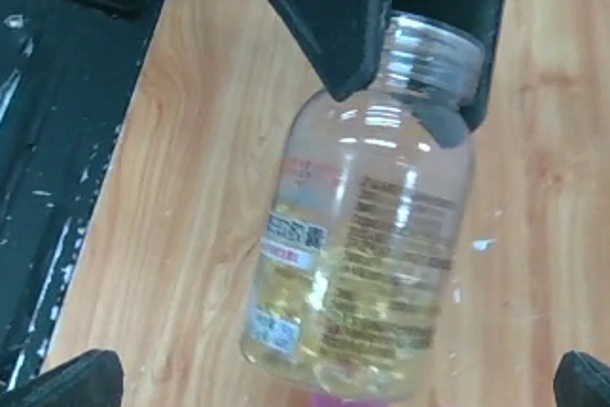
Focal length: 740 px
How much do the fingers need to go left or right to get in line with the jar? 3 mm right.
The jar: how far in front of the fingers, along the direction the hand points? Roughly 34 mm.
